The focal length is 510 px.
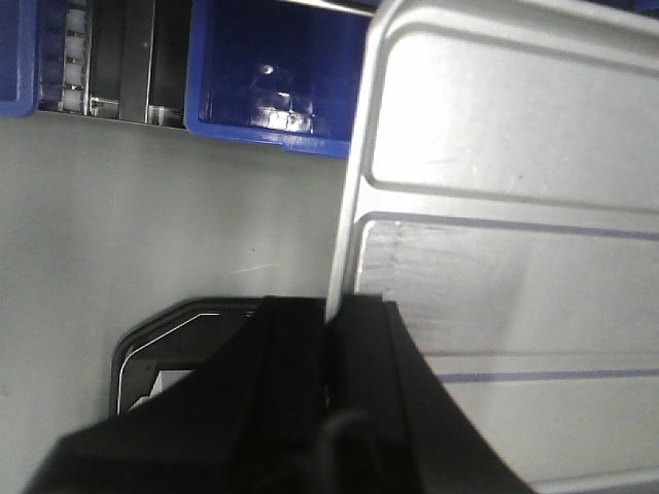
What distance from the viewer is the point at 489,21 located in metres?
0.14

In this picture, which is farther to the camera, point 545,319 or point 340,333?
point 545,319

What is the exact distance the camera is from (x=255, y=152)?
1.03 m

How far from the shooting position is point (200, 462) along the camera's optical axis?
0.06 meters

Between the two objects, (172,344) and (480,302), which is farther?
(172,344)

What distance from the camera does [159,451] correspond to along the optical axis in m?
0.06

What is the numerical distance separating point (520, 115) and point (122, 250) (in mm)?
919

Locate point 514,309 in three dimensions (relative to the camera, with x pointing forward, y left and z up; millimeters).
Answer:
(166, -64, -28)

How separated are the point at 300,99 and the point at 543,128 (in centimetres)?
84.8

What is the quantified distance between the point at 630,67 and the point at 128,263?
0.93m

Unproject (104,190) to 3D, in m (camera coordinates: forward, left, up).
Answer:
(0.936, 0.390, 0.061)

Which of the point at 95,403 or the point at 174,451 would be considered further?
the point at 95,403

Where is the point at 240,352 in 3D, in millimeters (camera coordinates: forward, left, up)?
(94, 14, -24)

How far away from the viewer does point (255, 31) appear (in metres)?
0.88

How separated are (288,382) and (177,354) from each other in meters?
0.92

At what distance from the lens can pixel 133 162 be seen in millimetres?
941

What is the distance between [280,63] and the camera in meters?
0.92

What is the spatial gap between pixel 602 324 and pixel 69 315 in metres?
0.97

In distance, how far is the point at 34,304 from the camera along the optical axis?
952mm

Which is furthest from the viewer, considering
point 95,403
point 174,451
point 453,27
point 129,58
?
point 95,403

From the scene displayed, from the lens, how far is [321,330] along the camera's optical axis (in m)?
0.11

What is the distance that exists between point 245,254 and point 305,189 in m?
0.18

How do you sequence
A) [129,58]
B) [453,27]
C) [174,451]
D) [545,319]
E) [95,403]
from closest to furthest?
[174,451] → [453,27] → [545,319] → [129,58] → [95,403]
